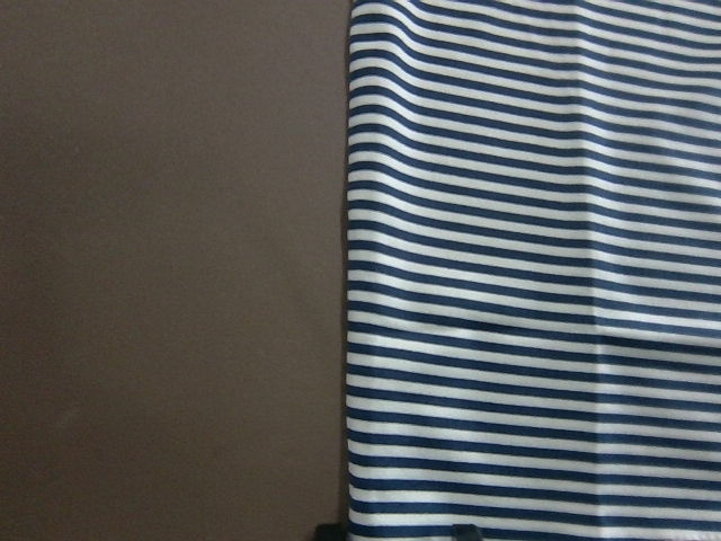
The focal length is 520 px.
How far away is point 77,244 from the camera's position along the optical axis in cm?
16.2

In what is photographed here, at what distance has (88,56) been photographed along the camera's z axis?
0.170 m

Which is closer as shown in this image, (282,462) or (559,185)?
(282,462)

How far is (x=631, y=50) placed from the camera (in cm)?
20.3

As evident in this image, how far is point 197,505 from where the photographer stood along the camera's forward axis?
15.6 centimetres

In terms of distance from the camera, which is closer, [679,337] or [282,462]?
[282,462]

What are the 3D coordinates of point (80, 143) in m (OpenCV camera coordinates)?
(-0.089, -0.041, 0.166)

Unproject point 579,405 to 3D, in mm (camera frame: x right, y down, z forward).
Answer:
(72, 44, 173)

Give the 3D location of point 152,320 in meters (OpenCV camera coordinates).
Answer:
(-0.064, 0.014, 0.161)

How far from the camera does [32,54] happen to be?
16.8 cm

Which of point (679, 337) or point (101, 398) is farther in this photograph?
point (679, 337)

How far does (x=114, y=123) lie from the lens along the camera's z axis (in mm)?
168

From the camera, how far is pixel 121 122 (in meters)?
0.168

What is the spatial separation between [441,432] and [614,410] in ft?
0.197

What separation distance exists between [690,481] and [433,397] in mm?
93

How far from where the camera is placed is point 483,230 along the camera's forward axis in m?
0.179

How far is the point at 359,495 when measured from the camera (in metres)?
0.160

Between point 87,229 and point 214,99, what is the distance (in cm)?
5.8

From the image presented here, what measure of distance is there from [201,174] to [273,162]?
2.3 centimetres

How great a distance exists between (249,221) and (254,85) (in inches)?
1.84
